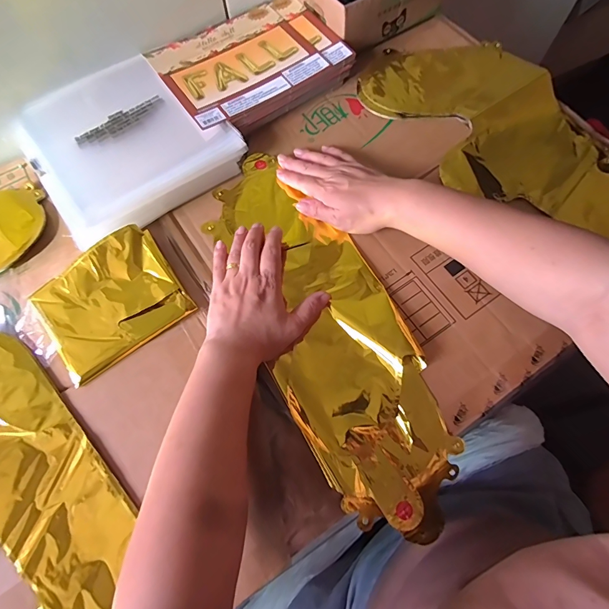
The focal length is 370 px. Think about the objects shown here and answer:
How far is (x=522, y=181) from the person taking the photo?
18.05 inches

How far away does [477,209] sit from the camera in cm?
34.6

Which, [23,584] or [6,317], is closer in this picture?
[23,584]

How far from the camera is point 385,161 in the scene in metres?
0.475

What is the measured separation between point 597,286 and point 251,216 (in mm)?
344

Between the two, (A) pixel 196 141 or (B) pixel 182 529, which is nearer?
(B) pixel 182 529

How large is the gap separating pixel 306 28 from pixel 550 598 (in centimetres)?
64.8

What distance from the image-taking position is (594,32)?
156.8 cm

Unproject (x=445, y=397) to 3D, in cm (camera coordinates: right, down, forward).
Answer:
(14.1, 9.3, 37.3)

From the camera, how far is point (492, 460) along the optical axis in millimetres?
534

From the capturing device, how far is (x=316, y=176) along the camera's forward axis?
43.3 cm

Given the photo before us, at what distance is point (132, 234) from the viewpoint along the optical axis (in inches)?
16.31

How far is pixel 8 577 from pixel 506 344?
1.681ft

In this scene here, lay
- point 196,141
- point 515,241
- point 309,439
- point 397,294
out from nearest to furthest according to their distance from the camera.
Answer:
point 515,241
point 309,439
point 397,294
point 196,141

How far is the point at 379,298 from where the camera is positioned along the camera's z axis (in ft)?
1.313

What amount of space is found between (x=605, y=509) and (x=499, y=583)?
0.651m

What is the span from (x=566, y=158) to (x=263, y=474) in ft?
1.649

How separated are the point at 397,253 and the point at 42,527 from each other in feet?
1.449

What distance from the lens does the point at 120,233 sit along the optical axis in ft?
1.357

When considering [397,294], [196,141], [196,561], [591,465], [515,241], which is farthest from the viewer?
[591,465]

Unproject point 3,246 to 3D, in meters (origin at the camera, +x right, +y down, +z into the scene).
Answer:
(-0.356, -0.069, 0.441)

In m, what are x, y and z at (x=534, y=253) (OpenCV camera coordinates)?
(0.191, -0.042, 0.309)

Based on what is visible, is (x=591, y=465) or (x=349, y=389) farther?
(x=591, y=465)
